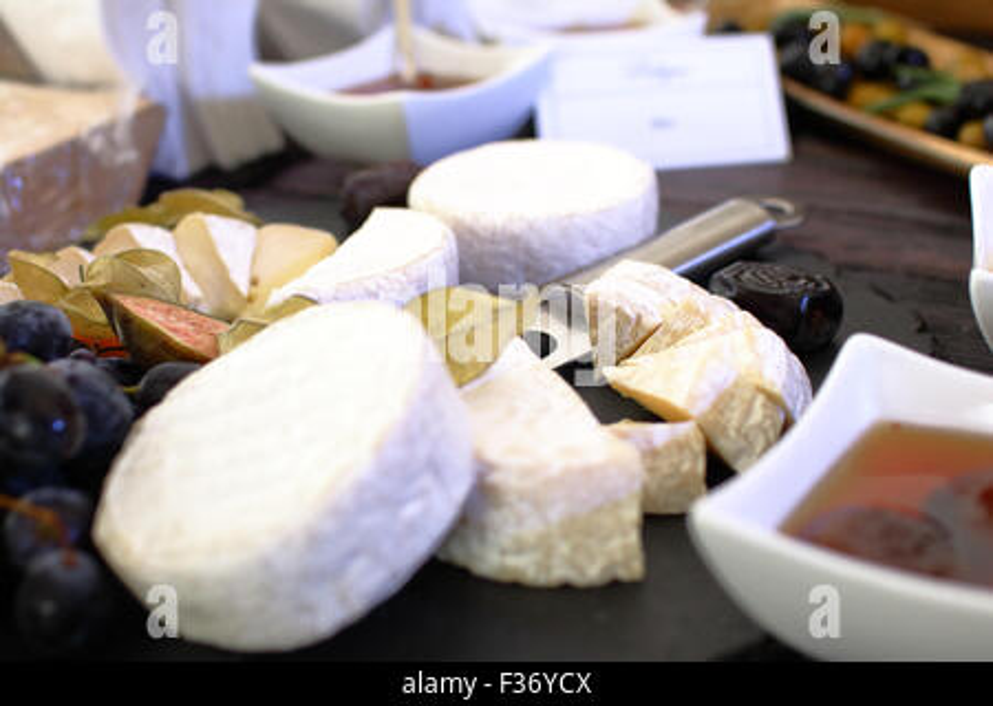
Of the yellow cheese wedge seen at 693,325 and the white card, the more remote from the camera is the white card.
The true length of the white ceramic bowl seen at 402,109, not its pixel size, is 13 cm.
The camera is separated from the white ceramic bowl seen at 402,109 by 68 cm.
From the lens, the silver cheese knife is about 58 cm away.
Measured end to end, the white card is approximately 12 cm.
